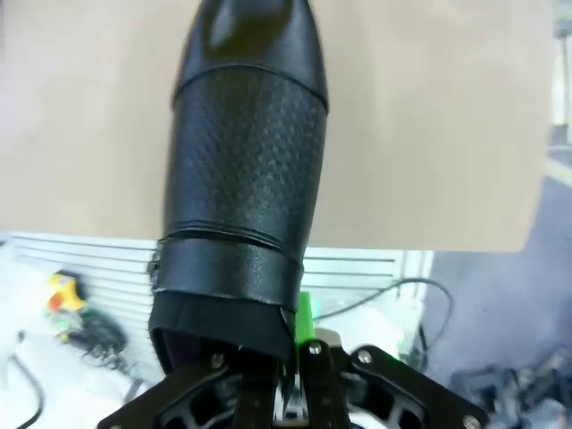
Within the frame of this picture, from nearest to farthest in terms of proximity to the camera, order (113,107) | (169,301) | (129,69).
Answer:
(169,301) < (129,69) < (113,107)

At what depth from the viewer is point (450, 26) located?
0.715ft

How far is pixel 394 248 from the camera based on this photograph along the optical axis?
335mm

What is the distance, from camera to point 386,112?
0.27m

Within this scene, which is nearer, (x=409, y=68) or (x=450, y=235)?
(x=409, y=68)

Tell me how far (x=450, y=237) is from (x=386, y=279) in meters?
0.22

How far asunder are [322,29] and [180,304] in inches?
9.63

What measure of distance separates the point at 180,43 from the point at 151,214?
0.20m

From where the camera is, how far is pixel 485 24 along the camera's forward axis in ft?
0.68

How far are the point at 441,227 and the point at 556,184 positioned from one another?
4.203ft

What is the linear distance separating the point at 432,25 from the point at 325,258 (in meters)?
0.38

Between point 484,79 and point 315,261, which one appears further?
point 315,261

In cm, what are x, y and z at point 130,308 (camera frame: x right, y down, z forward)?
(-36.1, 20.4, 67.9)

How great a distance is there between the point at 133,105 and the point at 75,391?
3.551ft

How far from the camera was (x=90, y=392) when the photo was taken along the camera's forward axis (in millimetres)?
863

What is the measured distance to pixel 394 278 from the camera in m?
0.51

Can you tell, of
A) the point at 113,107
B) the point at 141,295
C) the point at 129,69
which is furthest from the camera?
the point at 141,295

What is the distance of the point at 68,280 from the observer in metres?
0.63

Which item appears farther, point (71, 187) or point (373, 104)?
point (71, 187)

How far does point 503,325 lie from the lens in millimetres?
1443

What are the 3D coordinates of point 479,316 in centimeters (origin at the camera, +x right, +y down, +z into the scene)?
(100.8, 49.9, 143.1)

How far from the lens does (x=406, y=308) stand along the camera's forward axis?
20.53 inches

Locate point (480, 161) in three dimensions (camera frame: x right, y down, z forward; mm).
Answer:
(188, -58, 272)
